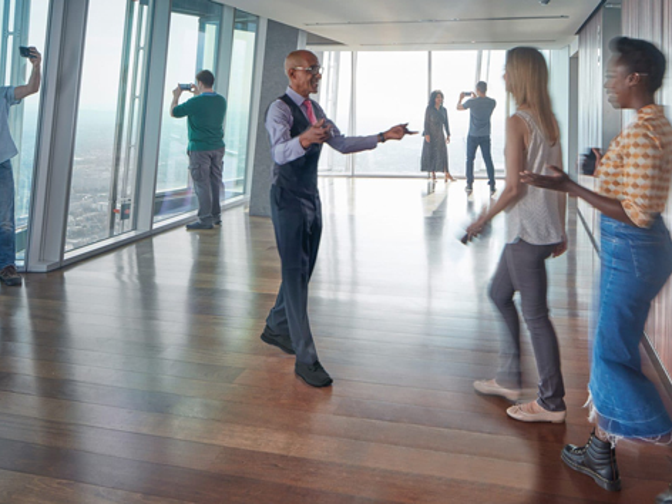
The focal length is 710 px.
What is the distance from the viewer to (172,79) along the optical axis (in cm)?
781

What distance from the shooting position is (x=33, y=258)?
5.80m

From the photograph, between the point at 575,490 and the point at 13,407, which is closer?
the point at 575,490

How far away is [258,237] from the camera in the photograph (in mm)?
7478

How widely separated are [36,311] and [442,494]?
3245mm

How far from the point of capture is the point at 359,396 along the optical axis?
3232 mm

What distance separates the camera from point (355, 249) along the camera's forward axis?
22.3 feet

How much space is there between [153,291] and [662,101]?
140 inches

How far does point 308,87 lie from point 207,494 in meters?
1.77

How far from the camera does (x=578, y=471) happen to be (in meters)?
2.47

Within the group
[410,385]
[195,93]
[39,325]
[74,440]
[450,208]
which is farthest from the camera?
[450,208]

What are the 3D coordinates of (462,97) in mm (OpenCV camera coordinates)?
(2058, -2522, 11509)

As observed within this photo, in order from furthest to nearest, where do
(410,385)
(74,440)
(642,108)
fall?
1. (410,385)
2. (74,440)
3. (642,108)

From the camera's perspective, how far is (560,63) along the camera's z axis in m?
12.6

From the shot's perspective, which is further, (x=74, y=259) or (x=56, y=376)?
(x=74, y=259)

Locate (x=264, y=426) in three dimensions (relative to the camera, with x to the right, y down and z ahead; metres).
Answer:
(-0.29, 0.71, 2.93)

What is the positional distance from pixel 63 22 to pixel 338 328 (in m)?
3.30

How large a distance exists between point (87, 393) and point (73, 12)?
350cm

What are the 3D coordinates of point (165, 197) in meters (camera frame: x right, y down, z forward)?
(-1.92, -0.62, 8.19)

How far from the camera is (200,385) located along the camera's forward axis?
339 cm

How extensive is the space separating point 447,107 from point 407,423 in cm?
1116

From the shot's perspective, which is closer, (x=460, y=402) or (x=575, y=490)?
(x=575, y=490)

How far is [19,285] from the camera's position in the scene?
5331 mm
